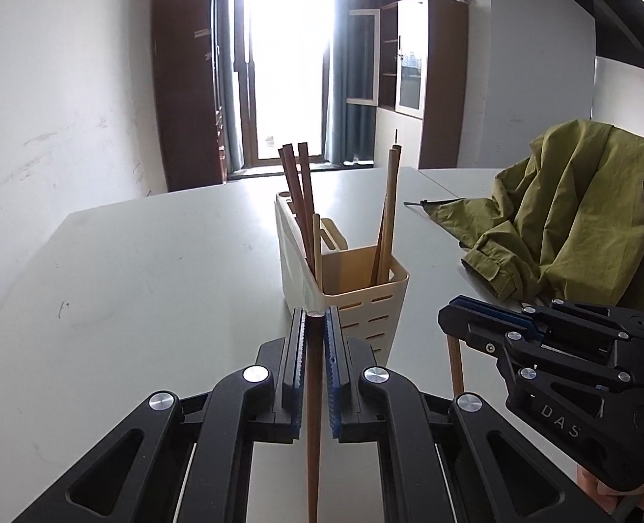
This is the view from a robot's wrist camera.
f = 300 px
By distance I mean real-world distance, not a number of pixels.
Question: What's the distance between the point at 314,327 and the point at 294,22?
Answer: Approx. 11.5 feet.

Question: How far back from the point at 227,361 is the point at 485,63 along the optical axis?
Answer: Approx. 4.4 feet.

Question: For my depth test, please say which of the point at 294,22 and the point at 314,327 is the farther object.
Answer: The point at 294,22.

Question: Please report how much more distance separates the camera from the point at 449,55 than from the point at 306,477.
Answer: Approx. 5.2 feet.

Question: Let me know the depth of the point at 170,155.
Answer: Approx. 6.6 feet.

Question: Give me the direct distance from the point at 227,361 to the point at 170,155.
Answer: Approx. 7.1 feet.

